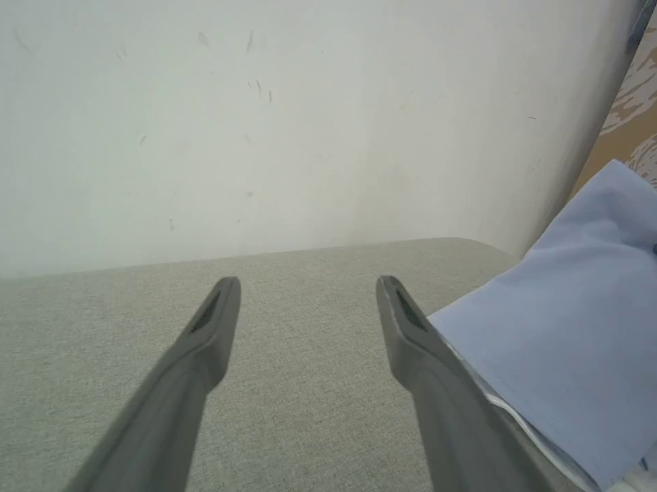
Input: closer to camera: the point at (298, 261) or the point at (620, 149)?
Output: The point at (298, 261).
Input: Where along the depth axis is the point at (264, 303), counting from the camera? No need to be exact.
Output: About 33 cm.
Input: distance from camera to the point at (452, 275)? No need to be exact.
Output: About 43 cm.
